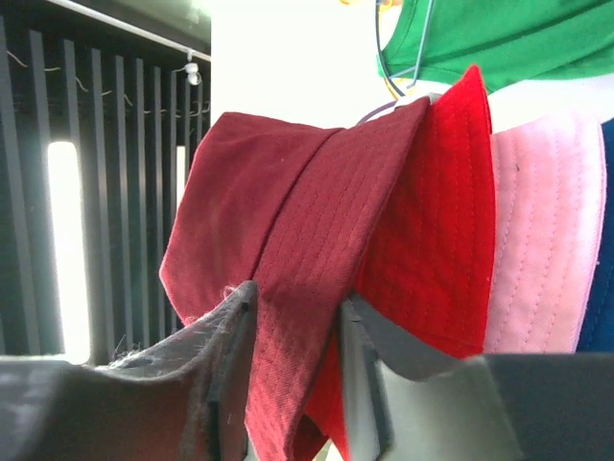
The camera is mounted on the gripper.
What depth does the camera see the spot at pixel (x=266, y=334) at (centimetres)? 14.2 centimetres
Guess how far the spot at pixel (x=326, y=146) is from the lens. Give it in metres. 0.166 metres
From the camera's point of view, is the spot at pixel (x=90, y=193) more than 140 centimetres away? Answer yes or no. yes
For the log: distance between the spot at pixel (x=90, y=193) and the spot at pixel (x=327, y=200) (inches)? 82.9 inches
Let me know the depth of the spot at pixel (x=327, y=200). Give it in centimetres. 14.9 centimetres
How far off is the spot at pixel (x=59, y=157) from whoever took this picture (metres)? 1.703 metres
